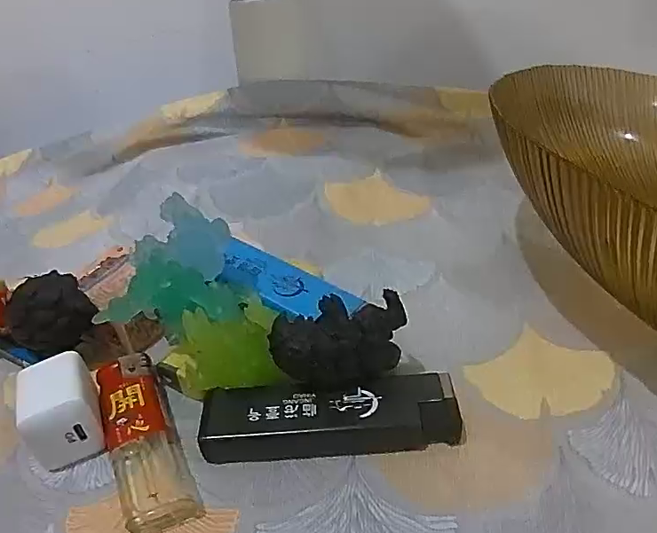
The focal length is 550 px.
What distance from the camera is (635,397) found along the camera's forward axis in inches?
6.59

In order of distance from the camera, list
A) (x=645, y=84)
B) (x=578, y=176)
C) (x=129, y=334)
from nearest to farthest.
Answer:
(x=578, y=176), (x=129, y=334), (x=645, y=84)

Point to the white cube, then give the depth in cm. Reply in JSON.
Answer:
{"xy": [55, 411], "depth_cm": 15.6}

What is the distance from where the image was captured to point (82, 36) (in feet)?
1.417

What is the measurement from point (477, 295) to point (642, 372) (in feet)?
0.246

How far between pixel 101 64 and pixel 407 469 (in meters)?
0.447

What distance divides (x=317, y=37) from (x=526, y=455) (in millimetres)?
363

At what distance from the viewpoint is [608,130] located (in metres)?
0.285

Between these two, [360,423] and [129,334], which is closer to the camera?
[360,423]

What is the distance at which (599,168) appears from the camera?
0.918ft

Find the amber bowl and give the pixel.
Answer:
(637,198)

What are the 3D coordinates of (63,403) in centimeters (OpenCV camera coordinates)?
(-8.6, 4.0, 15.8)

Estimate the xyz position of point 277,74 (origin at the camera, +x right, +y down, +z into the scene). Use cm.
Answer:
(-3.3, -13.2, 35.4)

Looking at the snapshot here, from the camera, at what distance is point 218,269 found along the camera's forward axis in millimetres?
188

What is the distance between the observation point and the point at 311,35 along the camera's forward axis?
414mm

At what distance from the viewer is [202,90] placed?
450 mm

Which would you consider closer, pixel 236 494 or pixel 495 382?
pixel 236 494

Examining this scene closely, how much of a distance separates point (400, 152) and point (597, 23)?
8.20 inches

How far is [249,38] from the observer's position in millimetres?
343
